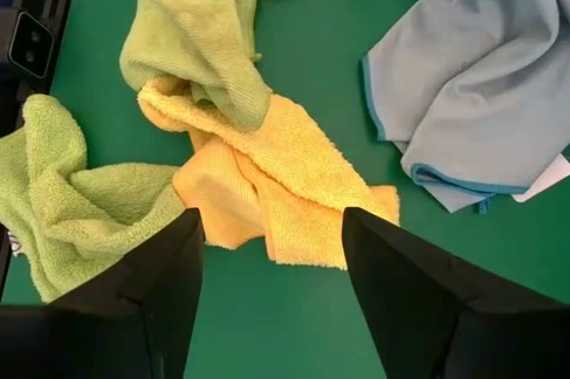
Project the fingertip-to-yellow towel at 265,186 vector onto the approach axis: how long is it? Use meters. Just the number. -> 0.155
